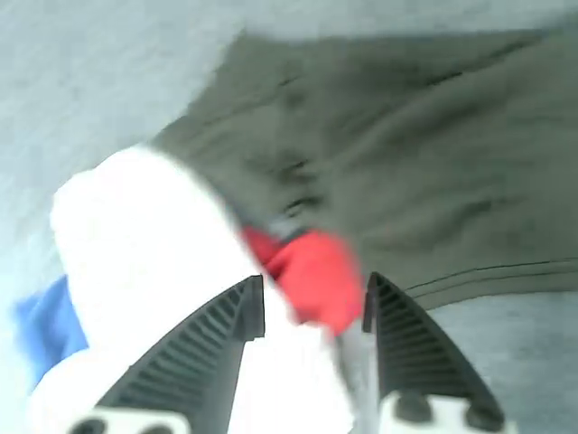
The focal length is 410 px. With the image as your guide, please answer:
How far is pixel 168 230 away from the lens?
274 millimetres

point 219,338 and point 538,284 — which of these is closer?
point 219,338

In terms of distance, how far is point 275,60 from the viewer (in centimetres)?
29.0

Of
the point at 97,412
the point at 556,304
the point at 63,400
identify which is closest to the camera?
the point at 97,412

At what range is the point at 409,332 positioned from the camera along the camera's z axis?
101 mm

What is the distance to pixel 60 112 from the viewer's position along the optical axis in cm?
33.3

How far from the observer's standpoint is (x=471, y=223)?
26.1 centimetres

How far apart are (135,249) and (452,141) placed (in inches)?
8.77

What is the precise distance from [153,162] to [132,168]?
1.5cm

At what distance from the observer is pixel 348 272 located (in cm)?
25.6

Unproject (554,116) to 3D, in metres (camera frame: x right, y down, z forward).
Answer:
(0.163, -0.062, 0.249)

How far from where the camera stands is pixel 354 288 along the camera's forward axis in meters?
0.257

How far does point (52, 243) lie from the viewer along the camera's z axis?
0.337 metres

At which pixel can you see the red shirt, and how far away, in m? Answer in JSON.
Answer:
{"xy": [312, 271], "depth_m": 0.254}

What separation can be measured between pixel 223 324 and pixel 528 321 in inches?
8.84

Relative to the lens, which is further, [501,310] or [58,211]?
[58,211]

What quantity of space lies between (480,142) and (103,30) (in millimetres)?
293

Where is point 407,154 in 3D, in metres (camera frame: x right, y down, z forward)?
(0.079, -0.042, 0.268)
